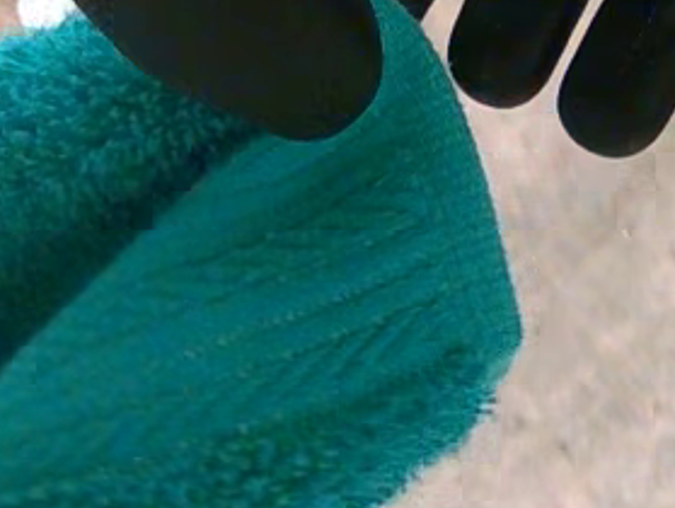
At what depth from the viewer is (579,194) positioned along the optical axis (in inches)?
29.02

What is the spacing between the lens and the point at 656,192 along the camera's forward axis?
701mm

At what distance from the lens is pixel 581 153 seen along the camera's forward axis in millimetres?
742

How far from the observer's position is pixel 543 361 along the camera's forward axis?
736mm

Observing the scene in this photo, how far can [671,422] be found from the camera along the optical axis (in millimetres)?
674

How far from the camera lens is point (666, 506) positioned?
0.668 meters
